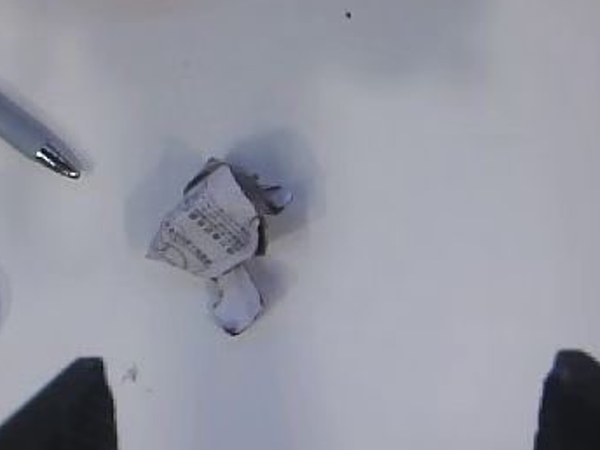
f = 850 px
Depth estimate for the spot at [272, 440], please. Use centimeters. Return JSON.
Answer: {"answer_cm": 34}
Give me the range from the camera to the spot at [187, 213]. Use centimeters. Return JSON.
Answer: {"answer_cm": 31}
Determine the distance from the spot at [187, 213] to the spot at [272, 440]. Use centimeters. Return JSON.
Answer: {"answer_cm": 10}
